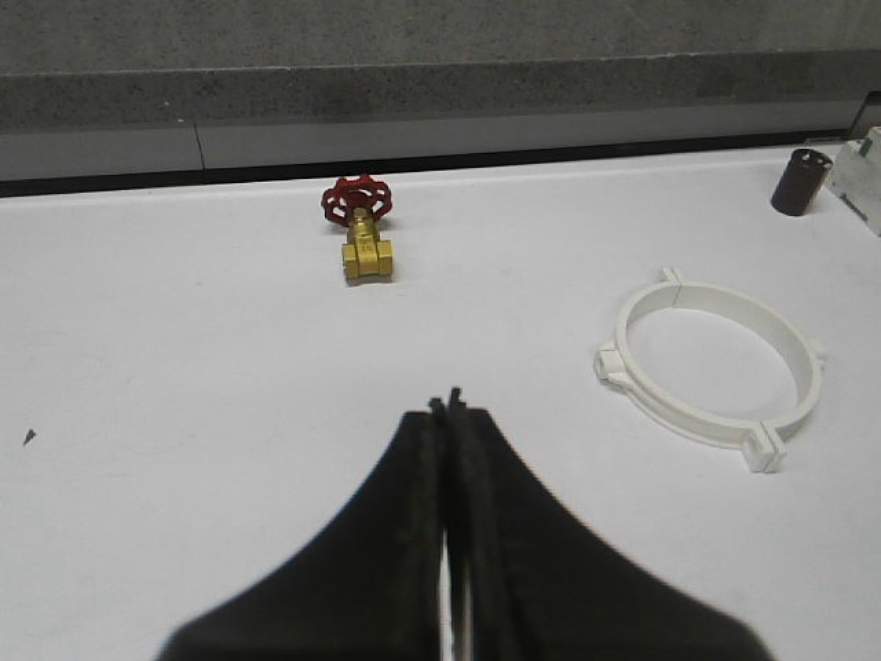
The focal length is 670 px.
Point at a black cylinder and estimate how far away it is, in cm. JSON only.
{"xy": [803, 178], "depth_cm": 52.9}
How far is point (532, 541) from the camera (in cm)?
7.6
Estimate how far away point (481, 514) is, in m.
0.08
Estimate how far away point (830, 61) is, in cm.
56.4
